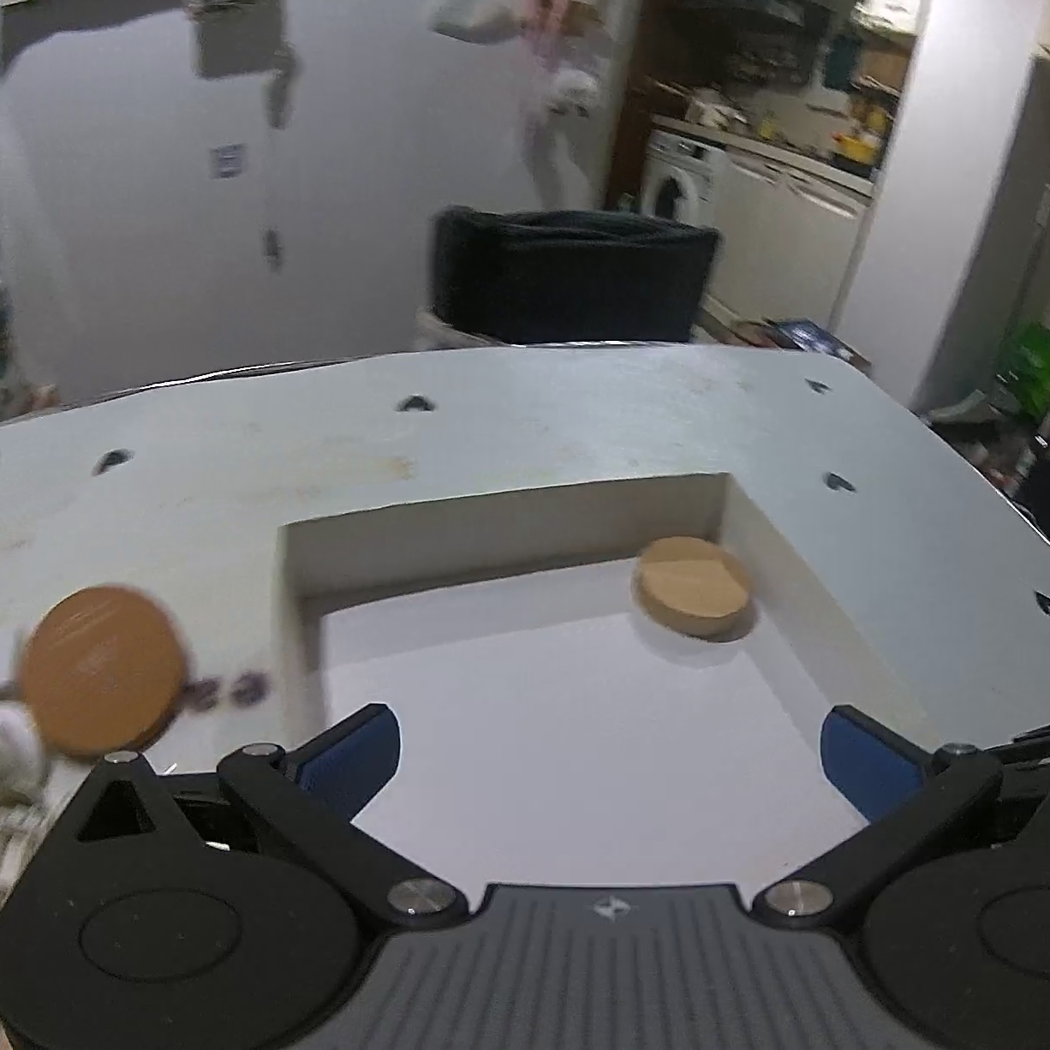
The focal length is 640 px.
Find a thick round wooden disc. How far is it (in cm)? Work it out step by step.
Pixel: (691, 587)
Edge pixels: (635, 567), (752, 606)
Apparent span = sqrt((752 - 635)^2 + (606 - 567)^2) = 123 px
True span ≈ 7.0 cm
Distance = focal length * true span / apparent span = 640 * 7.0 / 123 = 36.4 cm
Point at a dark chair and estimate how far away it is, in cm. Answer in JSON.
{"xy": [569, 284], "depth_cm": 71.7}
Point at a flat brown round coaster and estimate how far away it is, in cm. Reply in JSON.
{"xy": [103, 670], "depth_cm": 24.1}
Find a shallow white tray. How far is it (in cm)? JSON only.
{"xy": [492, 520], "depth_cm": 34.8}
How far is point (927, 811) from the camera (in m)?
0.074
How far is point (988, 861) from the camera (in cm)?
5.9
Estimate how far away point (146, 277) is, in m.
0.815
